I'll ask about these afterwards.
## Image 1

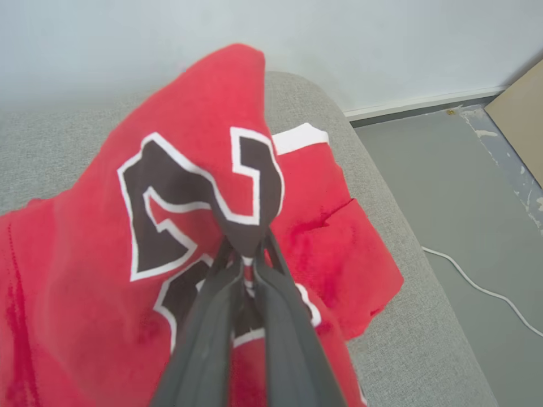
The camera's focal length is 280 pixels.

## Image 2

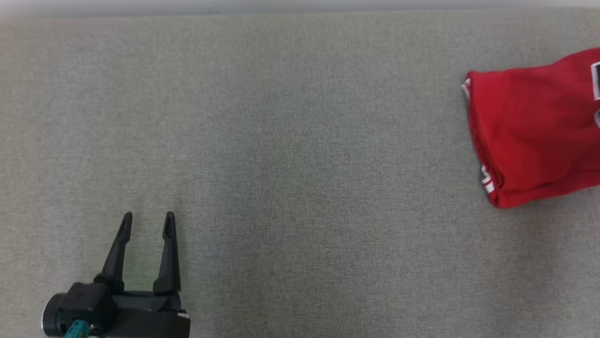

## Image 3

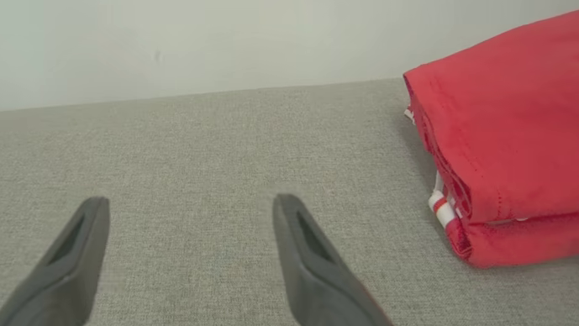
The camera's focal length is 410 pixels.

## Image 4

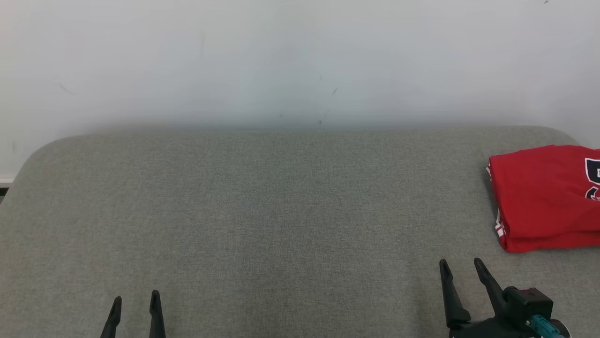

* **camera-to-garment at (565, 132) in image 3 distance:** 25.8 centimetres
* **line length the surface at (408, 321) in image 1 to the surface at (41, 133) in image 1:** 34.3 centimetres
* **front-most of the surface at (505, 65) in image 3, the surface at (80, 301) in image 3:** the surface at (80, 301) in image 3
